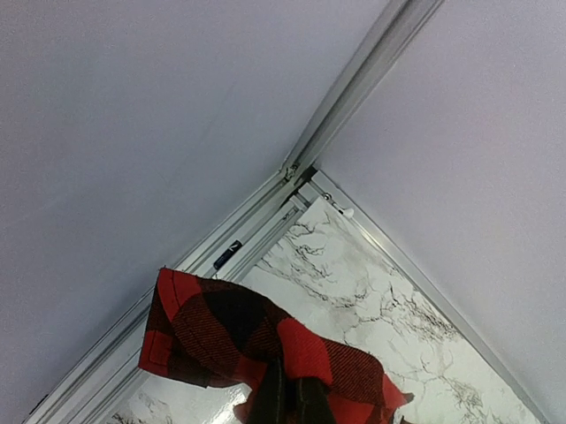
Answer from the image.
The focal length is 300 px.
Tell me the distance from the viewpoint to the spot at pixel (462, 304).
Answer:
39.0cm
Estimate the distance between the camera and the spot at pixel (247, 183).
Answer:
31.2cm
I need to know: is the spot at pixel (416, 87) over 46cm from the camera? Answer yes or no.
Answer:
no
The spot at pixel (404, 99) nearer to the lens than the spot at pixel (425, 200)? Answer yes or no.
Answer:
yes
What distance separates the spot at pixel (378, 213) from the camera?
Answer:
39.6cm
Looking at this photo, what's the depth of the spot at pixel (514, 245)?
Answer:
27.4cm
